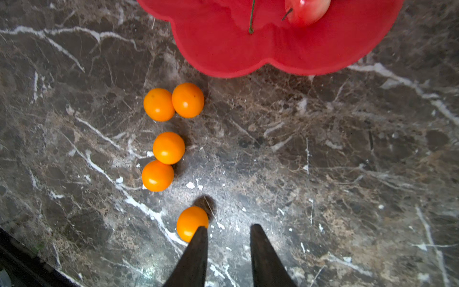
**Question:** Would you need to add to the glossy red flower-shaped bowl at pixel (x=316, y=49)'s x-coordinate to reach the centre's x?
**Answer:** no

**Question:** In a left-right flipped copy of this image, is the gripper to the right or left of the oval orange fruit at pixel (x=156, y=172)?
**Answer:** left

